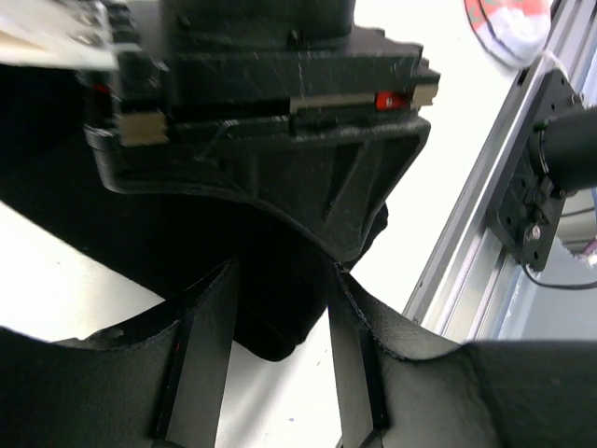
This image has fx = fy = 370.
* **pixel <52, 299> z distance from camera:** 135 millimetres
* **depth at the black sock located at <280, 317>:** 167 millimetres
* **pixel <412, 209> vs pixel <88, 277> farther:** pixel <412, 209>
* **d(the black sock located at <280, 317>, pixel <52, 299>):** 91 millimetres
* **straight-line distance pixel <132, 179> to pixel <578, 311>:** 369 millimetres
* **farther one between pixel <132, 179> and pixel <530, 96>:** pixel <530, 96>
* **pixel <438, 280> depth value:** 238 millimetres
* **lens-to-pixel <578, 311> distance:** 311 millimetres
